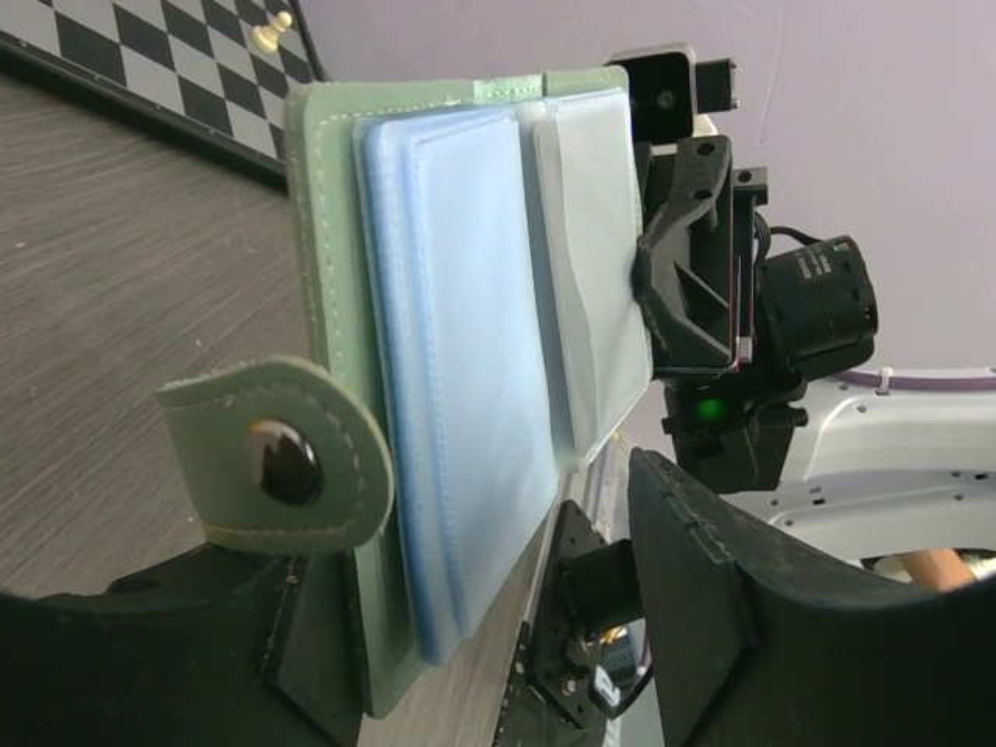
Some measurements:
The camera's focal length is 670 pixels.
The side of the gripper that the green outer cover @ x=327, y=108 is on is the left.
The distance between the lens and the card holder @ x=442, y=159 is 10.5 centimeters.
